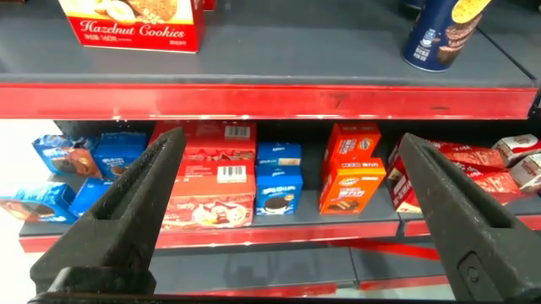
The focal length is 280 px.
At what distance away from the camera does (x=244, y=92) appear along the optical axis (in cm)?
30.6

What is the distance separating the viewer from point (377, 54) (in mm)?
371

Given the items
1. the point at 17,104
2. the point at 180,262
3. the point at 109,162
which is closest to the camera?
the point at 17,104

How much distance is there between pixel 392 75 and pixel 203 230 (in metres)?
0.48

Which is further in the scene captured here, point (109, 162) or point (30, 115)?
point (109, 162)

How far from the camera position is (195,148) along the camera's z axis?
59.1cm

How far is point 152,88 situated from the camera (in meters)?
0.30

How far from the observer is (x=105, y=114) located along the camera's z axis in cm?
31.7

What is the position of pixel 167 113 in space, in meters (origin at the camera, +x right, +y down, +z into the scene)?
(-0.118, -0.049, 0.319)

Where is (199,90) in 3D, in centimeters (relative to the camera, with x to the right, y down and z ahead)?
(-7.7, -7.1, 30.3)

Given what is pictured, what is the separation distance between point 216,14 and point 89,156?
0.46 meters

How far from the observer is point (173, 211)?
0.55 metres

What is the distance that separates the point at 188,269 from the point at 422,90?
86.0 centimetres

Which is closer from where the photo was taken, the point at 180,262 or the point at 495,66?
the point at 495,66

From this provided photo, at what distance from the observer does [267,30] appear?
15.17 inches

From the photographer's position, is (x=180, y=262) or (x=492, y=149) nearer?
(x=492, y=149)

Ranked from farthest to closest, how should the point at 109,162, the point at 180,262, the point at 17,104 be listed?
the point at 180,262, the point at 109,162, the point at 17,104

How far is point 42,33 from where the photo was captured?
0.35 metres

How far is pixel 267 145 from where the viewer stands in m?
0.63

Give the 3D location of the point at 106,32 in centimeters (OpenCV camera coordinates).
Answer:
(-19.5, -14.7, 32.6)

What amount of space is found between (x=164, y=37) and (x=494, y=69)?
1.406 ft

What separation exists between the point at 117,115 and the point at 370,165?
46.1 centimetres

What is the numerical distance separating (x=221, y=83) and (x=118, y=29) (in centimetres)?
14.1
